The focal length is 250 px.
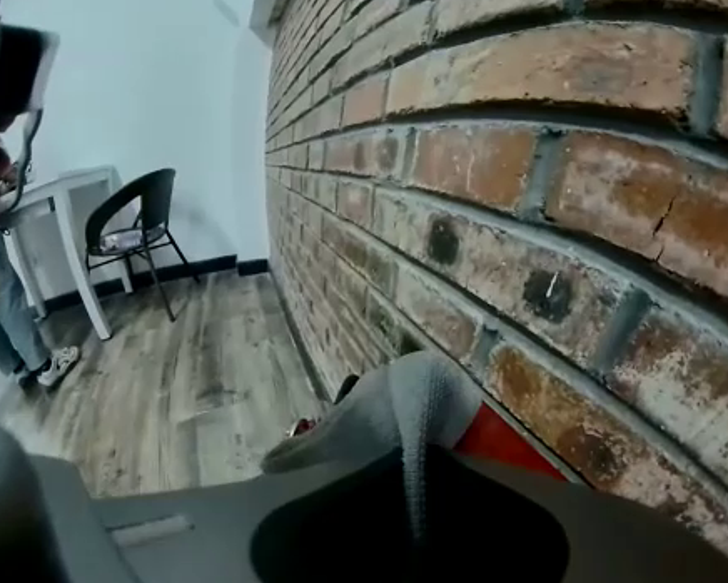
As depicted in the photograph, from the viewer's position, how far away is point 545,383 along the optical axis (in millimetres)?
110

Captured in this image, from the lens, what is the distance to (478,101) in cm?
12.9

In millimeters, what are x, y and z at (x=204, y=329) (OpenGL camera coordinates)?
(-735, -155, -1096)

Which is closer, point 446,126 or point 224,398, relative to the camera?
point 446,126

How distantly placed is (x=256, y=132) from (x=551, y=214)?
1633mm

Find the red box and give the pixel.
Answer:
(516, 440)

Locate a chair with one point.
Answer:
(136, 226)

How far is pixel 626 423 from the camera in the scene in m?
0.07

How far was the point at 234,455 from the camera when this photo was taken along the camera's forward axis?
58.5cm

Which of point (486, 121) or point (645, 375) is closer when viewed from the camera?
point (645, 375)

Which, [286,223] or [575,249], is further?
[286,223]

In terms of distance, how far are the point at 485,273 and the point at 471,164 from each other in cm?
7.0

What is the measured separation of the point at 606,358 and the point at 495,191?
0.358ft

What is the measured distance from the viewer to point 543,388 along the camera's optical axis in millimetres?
111

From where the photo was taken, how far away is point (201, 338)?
103.9 centimetres

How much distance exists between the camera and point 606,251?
7.8 cm

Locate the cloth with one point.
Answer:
(406,391)

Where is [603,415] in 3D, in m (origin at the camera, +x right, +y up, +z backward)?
(0.115, -0.058, -0.078)

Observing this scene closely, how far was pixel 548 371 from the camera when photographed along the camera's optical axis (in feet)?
0.35

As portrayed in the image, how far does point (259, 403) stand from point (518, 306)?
0.83m
